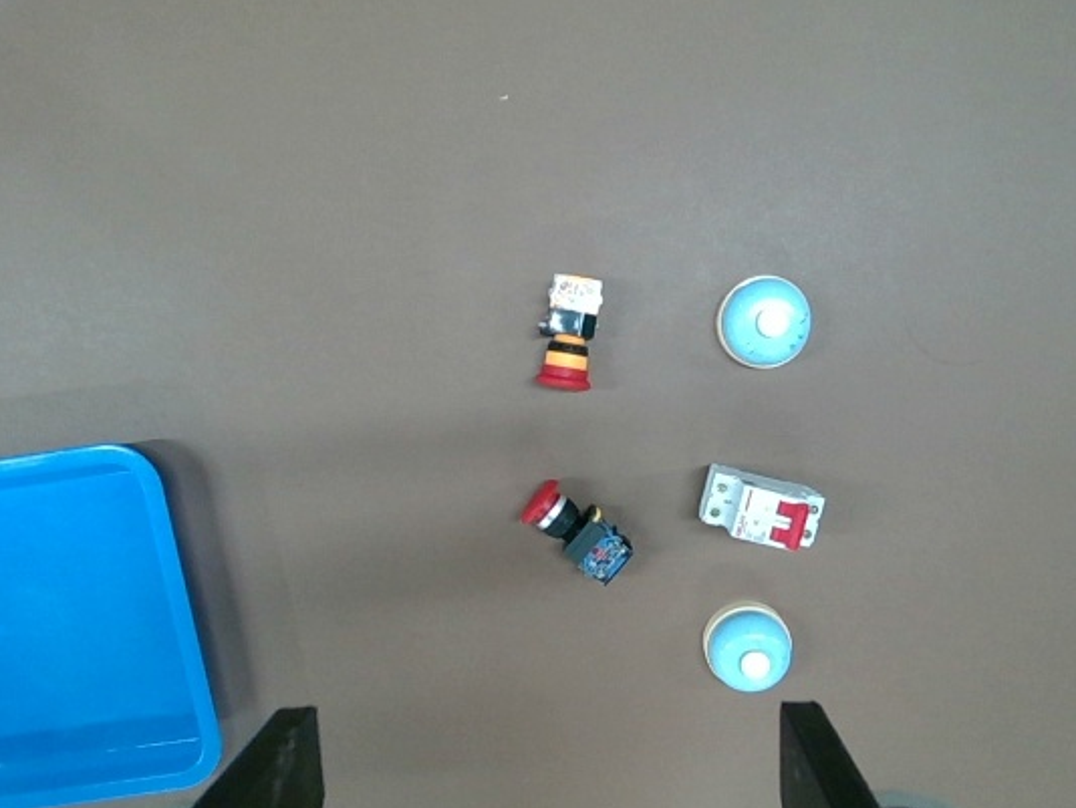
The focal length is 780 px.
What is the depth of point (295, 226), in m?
0.550
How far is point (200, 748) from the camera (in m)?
0.574
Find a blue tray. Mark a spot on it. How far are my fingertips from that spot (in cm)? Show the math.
Where the fingertips would meet: at (549, 718), depth ≈ 16.4 cm
Blue tray: at (79, 678), depth ≈ 59.6 cm
Ahead = object depth - fingertip depth = 59.6 - 16.4 = 43.2 cm
Right of the fingertips ≈ -39.2 cm
Down from the fingertips ≈ 12.9 cm
Distance = sqrt(ahead^2 + right^2 + down^2) = sqrt(43.2^2 + (-39.2)^2 + 12.9^2) = 59.7 cm
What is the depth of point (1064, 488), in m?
0.566
